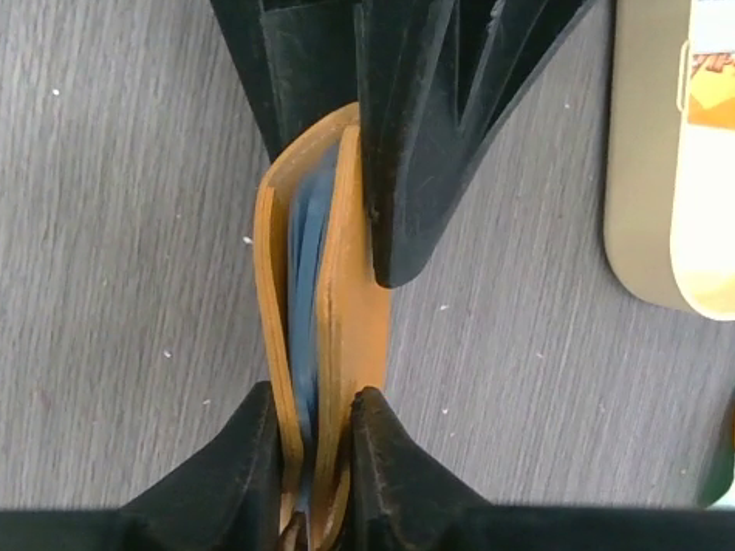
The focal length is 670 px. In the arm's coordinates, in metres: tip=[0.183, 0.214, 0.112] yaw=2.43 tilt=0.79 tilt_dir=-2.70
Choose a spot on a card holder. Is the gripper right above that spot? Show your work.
Card holder: at (352, 302)
Spot straight below the gripper: (210, 325)
Gap right in the image ~ 0.001 m
Gap up in the image ~ 0.023 m
Image right, in the arm's axes = (cos(yaw), sin(yaw)) = (cos(2.43), sin(2.43)) = (-0.757, 0.653)
Image up, in the arm's axes = (-sin(yaw), cos(yaw)) = (-0.653, -0.757)
Move = gap right * image right + gap up * image up = 0.001 * (-0.757, 0.653) + 0.023 * (-0.653, -0.757) = (-0.016, -0.017) m
Goal = tip + move = (0.183, 0.214) + (-0.016, -0.017) = (0.167, 0.197) m
Distance to move = sqrt((-0.016)**2 + (-0.017)**2) = 0.023 m
Lined up (within 0.02 m)? 0.023 >= 0.02, so no
